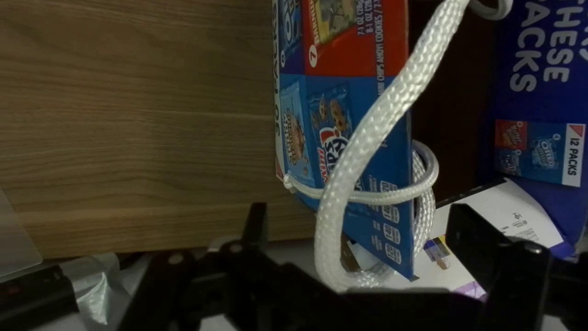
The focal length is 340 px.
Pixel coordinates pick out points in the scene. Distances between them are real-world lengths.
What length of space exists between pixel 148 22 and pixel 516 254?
344 millimetres

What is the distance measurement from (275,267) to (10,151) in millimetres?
350

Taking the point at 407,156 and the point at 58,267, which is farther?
the point at 58,267

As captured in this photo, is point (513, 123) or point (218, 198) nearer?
point (513, 123)

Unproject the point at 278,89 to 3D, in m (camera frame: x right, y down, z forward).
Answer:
(-0.017, -0.078, 0.339)

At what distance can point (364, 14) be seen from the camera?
6.84 inches

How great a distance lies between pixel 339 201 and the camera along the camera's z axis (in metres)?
0.158

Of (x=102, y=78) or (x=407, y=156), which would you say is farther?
(x=102, y=78)

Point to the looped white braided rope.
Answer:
(361, 142)

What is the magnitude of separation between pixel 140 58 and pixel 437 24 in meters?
0.284

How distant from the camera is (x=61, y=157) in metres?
0.336

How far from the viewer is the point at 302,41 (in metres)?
0.252

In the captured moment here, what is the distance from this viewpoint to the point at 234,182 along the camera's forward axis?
397 millimetres

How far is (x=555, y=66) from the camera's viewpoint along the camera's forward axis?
23.6 centimetres

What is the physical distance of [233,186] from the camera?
0.399 meters

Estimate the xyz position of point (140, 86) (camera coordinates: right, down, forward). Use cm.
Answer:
(-15.5, -8.1, 33.7)

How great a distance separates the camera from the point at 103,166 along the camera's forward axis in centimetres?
35.0

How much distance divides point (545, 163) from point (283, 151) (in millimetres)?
217
